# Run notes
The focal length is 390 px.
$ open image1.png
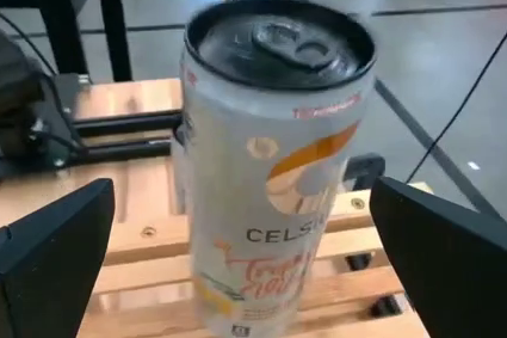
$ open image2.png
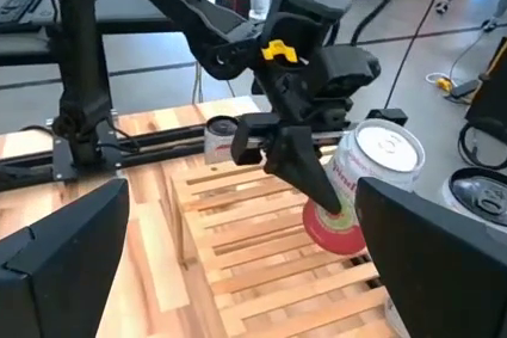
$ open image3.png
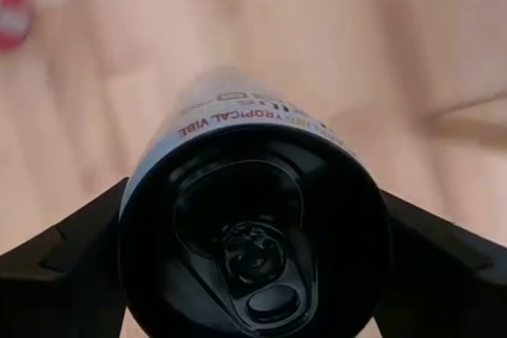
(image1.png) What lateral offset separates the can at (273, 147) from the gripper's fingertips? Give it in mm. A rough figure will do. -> 7 millimetres to the right
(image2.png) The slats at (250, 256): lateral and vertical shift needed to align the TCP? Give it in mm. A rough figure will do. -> 30 millimetres to the right / 206 millimetres down
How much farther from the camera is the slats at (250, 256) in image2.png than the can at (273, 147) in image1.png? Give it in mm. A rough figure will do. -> 289 millimetres
